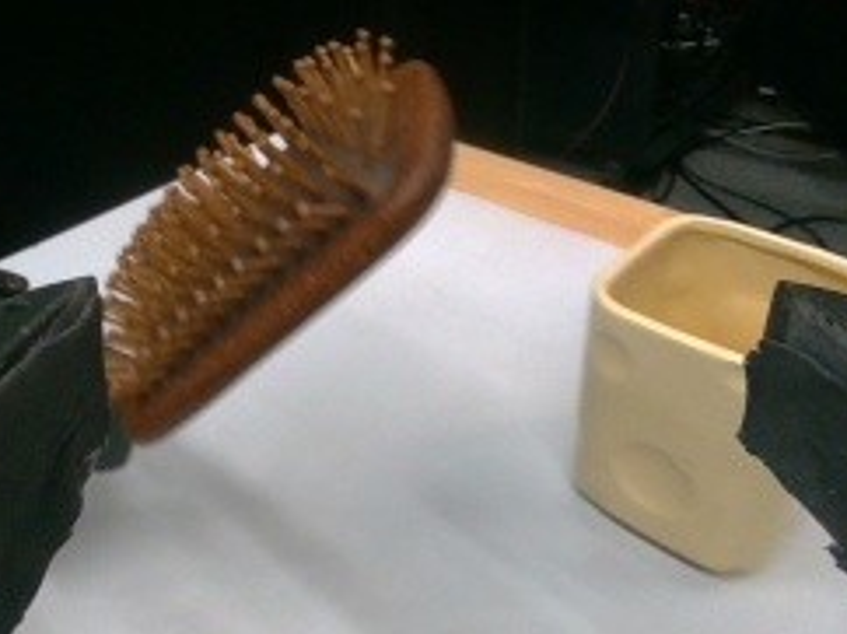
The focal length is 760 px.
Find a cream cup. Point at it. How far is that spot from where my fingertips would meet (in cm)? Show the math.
Where the fingertips would meet: pixel (408, 334), depth ≈ 11.2 cm
Cream cup: pixel (705, 390), depth ≈ 25.0 cm
Forward = object depth − fingertip depth = 25.0 − 11.2 = 13.8 cm
Right of the fingertips ≈ 10.9 cm
Down from the fingertips ≈ 2.9 cm
Distance = √(forward² + right² + down²) = √(13.8² + 10.9² + 2.9²) = 17.8 cm
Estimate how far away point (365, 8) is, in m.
1.564
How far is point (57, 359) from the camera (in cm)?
7.9
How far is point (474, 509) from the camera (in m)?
0.332
